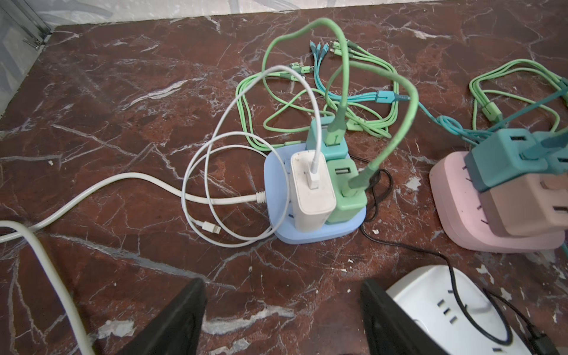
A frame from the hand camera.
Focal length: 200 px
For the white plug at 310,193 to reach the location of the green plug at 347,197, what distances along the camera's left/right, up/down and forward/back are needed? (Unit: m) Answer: Right 0.030 m / down 0.004 m / forward 0.013 m
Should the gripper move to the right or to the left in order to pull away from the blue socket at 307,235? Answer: Left
